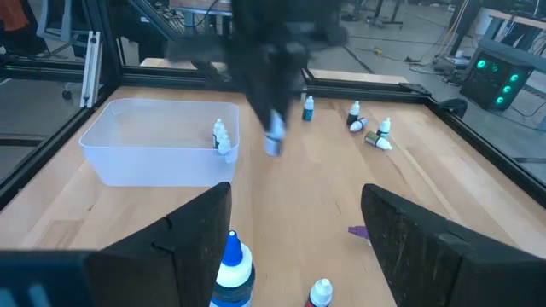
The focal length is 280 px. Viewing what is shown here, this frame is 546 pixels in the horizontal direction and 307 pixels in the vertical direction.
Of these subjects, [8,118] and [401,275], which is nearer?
[401,275]

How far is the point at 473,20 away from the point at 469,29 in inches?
4.30

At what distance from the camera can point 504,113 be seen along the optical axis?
2.828m

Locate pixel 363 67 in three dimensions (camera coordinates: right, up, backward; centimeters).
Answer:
(110.4, 102.8, -334.8)

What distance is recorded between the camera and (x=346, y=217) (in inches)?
13.81

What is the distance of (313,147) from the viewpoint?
472 millimetres

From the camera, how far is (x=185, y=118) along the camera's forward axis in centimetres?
43.1

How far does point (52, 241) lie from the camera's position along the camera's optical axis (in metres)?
0.283

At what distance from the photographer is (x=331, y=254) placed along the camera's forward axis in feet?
1.000

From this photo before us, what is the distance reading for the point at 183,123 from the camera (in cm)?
43.5

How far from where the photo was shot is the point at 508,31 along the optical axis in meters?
3.097

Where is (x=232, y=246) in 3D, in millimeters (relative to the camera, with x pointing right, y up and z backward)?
(-25, -59, -173)

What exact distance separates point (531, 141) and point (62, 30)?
3840mm

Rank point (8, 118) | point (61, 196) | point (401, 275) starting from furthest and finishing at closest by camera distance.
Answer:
point (8, 118) > point (61, 196) > point (401, 275)

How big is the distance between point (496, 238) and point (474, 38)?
4.257m

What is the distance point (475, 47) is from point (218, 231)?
4.571m

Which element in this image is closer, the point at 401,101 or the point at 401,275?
the point at 401,275

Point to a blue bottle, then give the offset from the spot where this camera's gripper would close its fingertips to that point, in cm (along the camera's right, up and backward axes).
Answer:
[230, 264], offset (-3.8, -5.4, -6.8)
